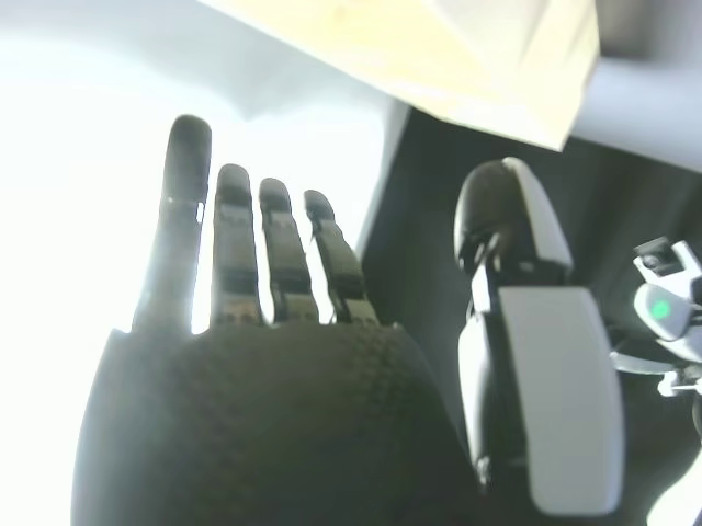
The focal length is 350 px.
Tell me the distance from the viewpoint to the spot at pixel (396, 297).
80.0 centimeters
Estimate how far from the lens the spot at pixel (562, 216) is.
69.2 centimeters
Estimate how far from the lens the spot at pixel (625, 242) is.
65.9 centimeters
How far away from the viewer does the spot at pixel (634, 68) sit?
25.3 centimeters
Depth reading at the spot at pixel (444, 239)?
75.4 centimeters
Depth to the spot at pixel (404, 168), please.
74.3 centimeters
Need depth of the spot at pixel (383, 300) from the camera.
80.9 centimeters
